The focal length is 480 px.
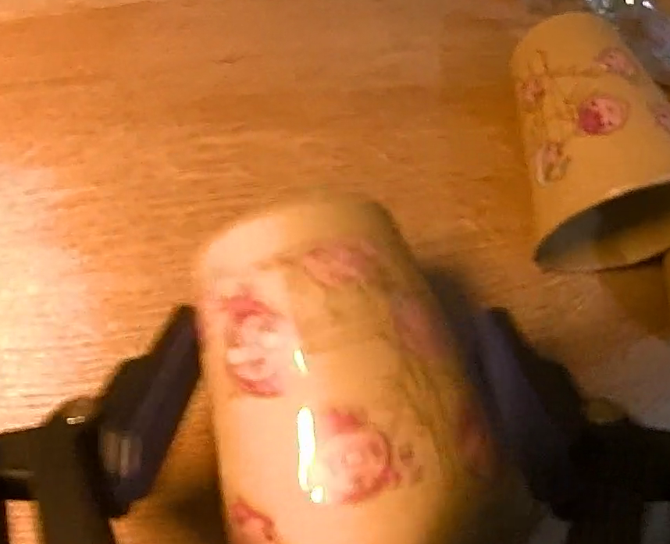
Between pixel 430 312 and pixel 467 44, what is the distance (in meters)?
0.154

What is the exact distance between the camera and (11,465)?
0.229 feet

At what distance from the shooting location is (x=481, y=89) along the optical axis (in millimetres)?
190

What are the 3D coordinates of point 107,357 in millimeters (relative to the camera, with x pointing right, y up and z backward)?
(-67, -27, -129)

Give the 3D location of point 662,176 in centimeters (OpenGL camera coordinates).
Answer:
(9.2, 2.3, -11.0)

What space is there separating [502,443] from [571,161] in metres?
0.087

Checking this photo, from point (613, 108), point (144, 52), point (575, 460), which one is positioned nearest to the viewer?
point (575, 460)

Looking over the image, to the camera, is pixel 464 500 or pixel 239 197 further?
pixel 239 197

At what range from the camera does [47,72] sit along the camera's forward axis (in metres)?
0.147

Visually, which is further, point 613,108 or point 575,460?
point 613,108

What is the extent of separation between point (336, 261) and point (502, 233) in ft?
0.325

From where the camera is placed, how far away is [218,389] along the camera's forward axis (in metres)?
0.096

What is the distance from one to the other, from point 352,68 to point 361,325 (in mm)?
126

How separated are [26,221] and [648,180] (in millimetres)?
190

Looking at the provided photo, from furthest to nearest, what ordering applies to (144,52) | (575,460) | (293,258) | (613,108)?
(144,52)
(613,108)
(293,258)
(575,460)

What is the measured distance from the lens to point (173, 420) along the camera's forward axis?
94 mm

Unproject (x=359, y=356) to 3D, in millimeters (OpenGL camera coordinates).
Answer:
(4, -15, -87)

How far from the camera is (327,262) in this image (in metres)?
0.095

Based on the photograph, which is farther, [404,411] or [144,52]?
[144,52]

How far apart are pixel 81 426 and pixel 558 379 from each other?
0.301 ft

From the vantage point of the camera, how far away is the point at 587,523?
58mm

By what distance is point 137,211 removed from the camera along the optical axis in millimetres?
143

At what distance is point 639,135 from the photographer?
118 mm
